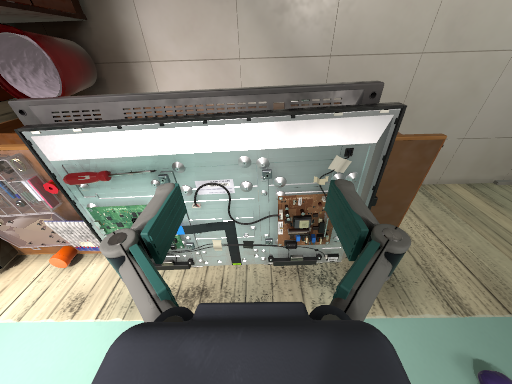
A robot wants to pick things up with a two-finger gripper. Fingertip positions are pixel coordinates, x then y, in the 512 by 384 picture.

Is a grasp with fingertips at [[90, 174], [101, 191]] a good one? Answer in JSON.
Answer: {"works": false, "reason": "finger_hits_object"}

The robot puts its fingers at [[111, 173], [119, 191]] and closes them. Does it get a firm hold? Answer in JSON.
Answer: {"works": false, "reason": "finger_hits_object"}

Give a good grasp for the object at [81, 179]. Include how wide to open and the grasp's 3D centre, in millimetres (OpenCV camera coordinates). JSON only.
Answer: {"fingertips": [[107, 164], [117, 182]], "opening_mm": 41, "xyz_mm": [-293, -38, 412]}

